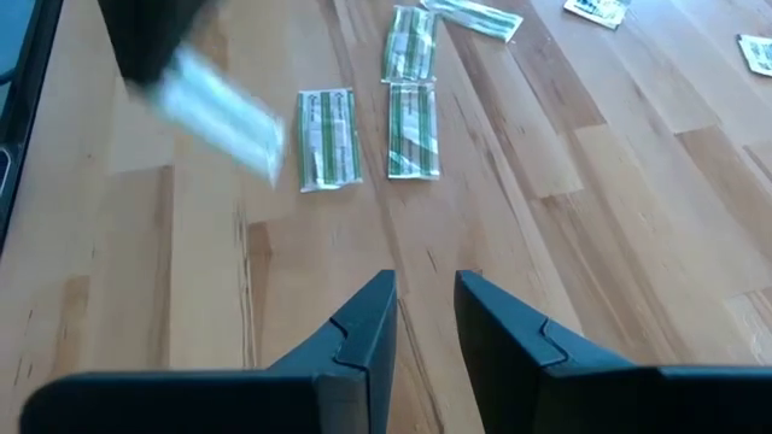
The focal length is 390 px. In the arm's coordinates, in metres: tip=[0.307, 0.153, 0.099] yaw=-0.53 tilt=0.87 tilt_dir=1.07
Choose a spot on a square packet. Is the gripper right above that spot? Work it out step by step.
Square packet: pixel (328, 139)
Where the gripper would land: (420, 356)
Gap right in the image ≈ -0.060 m
Gap up in the image ≈ 0.144 m
Image right, in the arm's axes = (cos(yaw), sin(yaw)) = (cos(-0.53), sin(-0.53)) = (0.863, -0.506)
Image up, in the arm's axes = (-sin(yaw), cos(yaw)) = (0.506, 0.863)
Move = gap right × image right + gap up × image up = -0.060 × (0.863, -0.506) + 0.144 × (0.506, 0.863) = (0.021, 0.155) m
Target = tip + move = (0.307, 0.153) + (0.021, 0.155) = (0.328, 0.308) m
Length of the move = √(0.021² + 0.155²) = 0.156 m
Lined up (within 0.02 m)? 0.156 ≥ 0.02, so no
